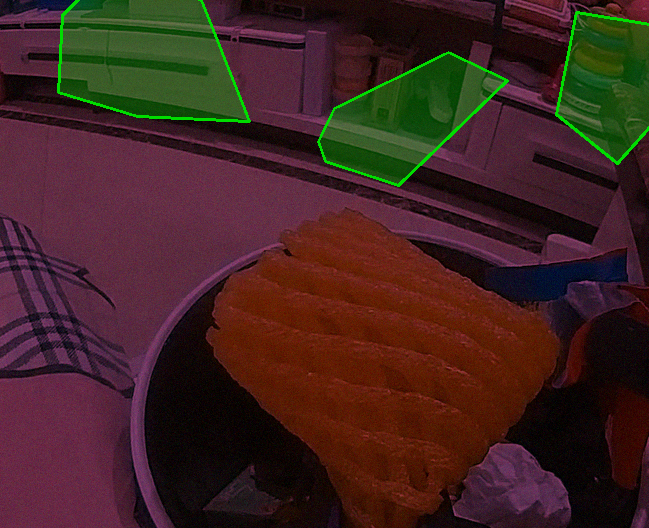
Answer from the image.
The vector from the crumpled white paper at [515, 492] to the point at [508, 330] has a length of 0.12 metres.
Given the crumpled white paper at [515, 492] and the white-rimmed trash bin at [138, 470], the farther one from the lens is the crumpled white paper.
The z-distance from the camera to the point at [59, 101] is 1.51 metres.
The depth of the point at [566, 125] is 0.99 metres.
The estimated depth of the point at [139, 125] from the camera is 1.41 metres.
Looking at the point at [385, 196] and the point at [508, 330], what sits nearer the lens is the point at [508, 330].
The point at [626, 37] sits 0.87 metres from the camera.
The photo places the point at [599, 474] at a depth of 0.19 metres.
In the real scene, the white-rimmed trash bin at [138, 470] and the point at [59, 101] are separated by 1.68 metres, point to point.
